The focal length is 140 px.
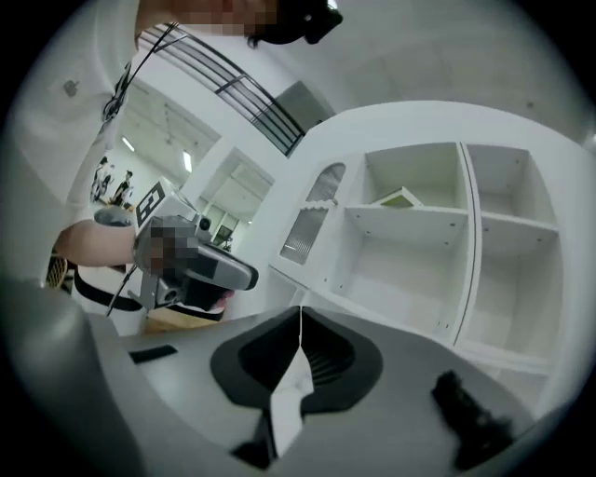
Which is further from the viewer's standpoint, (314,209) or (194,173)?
(194,173)

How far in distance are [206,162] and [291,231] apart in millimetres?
1611

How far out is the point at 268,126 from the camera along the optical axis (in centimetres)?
200.8

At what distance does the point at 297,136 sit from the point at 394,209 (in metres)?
2.746

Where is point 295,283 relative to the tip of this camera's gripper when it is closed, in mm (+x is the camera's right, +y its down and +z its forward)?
(-9, 113, 389)

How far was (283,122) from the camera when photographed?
2.124 metres

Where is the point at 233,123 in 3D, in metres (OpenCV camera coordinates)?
(-0.912, -1.569, 1.504)

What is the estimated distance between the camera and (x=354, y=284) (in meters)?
0.586

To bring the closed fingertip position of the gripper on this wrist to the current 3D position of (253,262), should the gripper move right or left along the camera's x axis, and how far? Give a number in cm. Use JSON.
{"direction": "left", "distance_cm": 42.9}

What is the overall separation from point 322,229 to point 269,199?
1.455 metres

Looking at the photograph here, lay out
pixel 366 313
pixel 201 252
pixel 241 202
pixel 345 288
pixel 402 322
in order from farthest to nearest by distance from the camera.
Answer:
1. pixel 241 202
2. pixel 345 288
3. pixel 402 322
4. pixel 366 313
5. pixel 201 252

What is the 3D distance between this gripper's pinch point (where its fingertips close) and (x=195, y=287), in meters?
0.115

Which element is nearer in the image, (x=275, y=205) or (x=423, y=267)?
(x=423, y=267)

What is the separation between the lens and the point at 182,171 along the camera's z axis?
3.493 meters

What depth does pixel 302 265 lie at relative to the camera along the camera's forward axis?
50.3cm

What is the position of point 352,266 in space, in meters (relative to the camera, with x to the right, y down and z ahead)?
(0.234, 0.129, 0.601)

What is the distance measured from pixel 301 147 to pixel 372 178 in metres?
1.869

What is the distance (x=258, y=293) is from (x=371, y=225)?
1.920 ft

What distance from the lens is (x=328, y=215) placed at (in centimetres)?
52.5

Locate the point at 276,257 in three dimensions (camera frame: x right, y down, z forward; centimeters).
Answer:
(-10.9, 8.9, 63.2)

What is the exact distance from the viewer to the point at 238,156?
1812mm

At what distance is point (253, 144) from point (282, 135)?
756mm

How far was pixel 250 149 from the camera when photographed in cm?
174.9

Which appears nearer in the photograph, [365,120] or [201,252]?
[201,252]

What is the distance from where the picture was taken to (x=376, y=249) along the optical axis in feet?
1.913

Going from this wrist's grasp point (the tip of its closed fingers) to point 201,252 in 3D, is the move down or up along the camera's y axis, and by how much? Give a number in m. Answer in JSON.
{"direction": "up", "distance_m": 0.039}

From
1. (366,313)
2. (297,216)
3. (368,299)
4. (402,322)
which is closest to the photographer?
(366,313)
